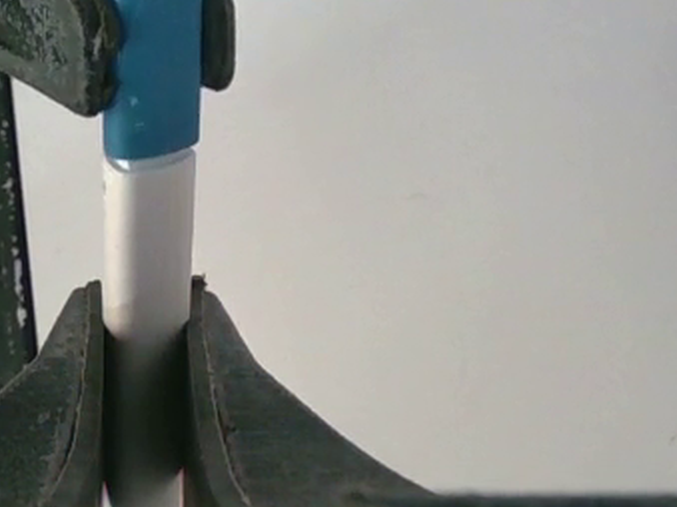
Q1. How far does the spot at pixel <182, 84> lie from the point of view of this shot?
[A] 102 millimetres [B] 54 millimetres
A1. A

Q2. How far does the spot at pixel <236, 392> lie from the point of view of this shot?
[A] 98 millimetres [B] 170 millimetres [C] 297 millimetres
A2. A

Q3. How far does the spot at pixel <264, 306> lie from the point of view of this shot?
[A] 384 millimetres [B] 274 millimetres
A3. A

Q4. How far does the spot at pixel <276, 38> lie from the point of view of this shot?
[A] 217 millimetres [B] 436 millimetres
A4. B

